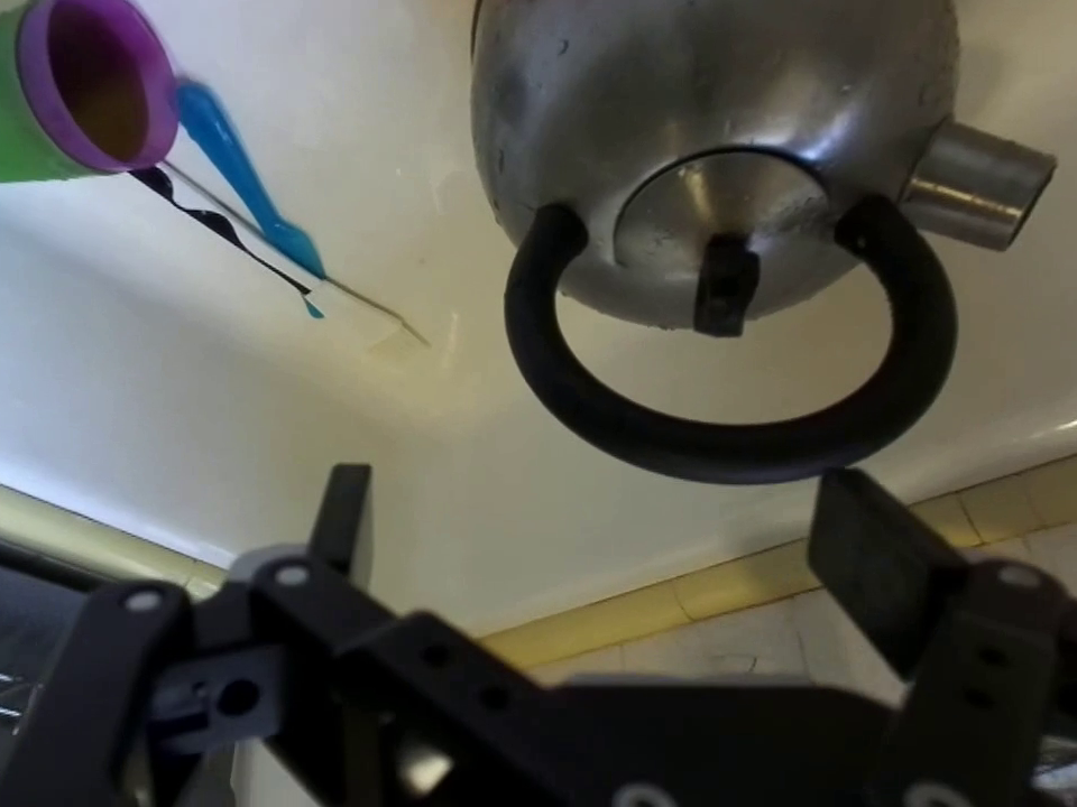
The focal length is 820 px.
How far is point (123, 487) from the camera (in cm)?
45.6
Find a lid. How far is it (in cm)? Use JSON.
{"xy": [701, 202], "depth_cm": 27.6}
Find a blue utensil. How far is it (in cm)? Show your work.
Location: (235, 158)
Edge pixels: (178, 79), (303, 268)
Span in pixels = √((303 - 178)² + (268 - 79)²) = 227 px
Physical span ≈ 12.7 cm
Depth = focal length · physical span / span in pixels = 820 · 12.7 / 227 = 45.9 cm
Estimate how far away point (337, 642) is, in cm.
9.7
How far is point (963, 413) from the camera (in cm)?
35.6
